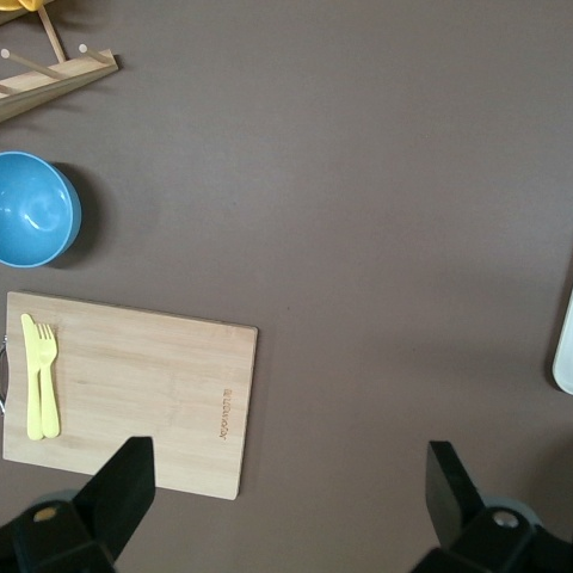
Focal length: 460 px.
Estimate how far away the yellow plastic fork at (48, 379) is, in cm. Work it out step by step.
True size ≈ 15.3 cm
Opposite edges: (46, 324), (51, 437)
Size in the image = √((51 − 46)² + (437 − 324)²) = 113 px
Distance = focal length × true size ÷ size in the image = 460 × 15.3 ÷ 113 = 62.3 cm
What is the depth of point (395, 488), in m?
0.616
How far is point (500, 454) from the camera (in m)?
0.600
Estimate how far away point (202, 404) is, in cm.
60.2
